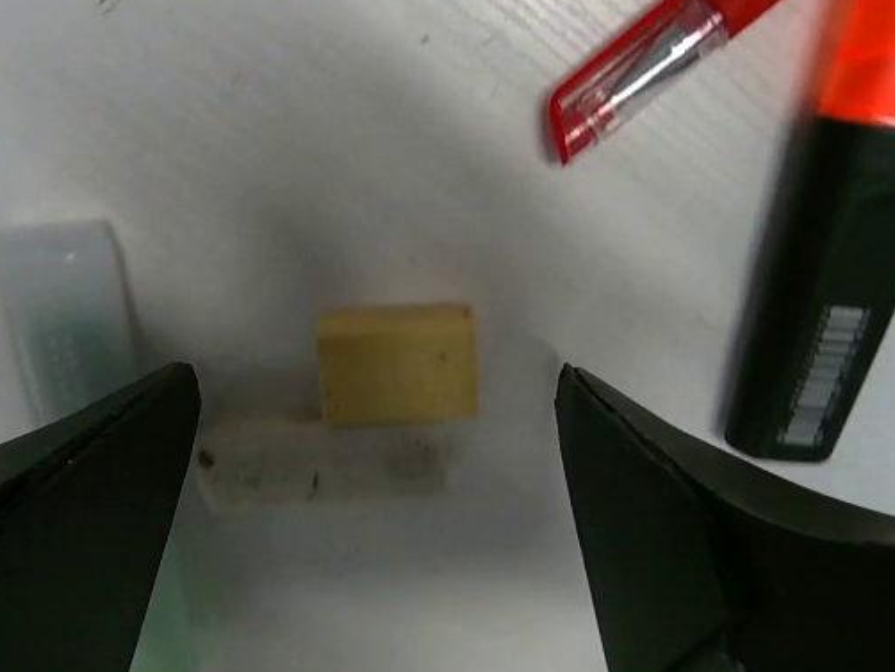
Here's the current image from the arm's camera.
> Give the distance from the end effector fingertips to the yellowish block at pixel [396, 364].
10 mm.
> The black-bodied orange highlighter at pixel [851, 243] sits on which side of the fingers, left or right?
Right.
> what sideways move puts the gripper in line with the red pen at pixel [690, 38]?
Right 57 mm.
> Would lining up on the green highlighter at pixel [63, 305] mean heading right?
No.
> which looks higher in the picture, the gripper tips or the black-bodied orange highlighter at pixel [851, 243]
The black-bodied orange highlighter at pixel [851, 243].
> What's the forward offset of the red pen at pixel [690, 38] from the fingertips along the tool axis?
35 mm.
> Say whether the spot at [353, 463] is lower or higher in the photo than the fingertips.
Lower.
